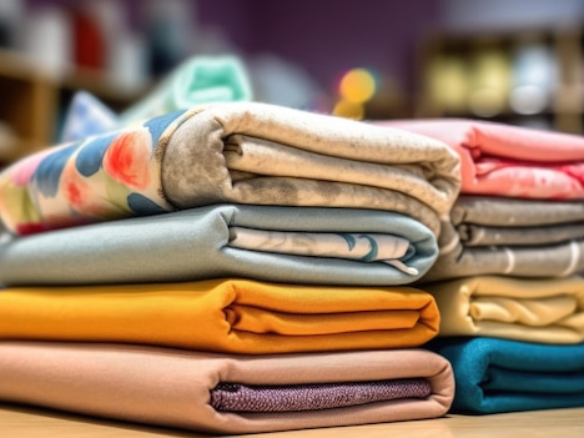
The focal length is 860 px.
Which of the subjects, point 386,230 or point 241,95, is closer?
point 386,230

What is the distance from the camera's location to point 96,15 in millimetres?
3138

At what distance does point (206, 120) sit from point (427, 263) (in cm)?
26

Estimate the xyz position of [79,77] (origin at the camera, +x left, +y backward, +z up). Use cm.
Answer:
(75, -305, 50)

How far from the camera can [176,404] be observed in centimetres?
63

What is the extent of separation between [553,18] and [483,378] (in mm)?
3533

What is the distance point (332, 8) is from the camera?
174 inches

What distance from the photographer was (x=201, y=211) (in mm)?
664

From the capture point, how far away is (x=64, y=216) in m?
0.86

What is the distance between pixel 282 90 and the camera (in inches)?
148

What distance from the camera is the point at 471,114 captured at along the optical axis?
380cm

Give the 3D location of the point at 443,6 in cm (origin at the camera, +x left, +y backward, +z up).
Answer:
(-75, -423, 104)

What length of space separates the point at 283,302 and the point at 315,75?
150 inches

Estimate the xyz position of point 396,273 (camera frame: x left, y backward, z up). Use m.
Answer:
(-0.09, -0.77, -0.05)

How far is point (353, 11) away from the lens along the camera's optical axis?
14.4 feet

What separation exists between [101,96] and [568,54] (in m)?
1.97

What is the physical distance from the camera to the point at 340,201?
2.39 feet

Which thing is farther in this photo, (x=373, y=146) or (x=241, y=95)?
(x=241, y=95)

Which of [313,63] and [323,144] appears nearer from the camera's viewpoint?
[323,144]

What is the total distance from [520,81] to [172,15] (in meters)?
1.53

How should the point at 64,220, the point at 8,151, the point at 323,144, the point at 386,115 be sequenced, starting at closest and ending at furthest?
the point at 323,144 → the point at 64,220 → the point at 8,151 → the point at 386,115

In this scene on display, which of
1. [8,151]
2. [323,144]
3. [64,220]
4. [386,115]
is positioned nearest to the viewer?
[323,144]

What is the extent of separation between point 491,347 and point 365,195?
8.0 inches
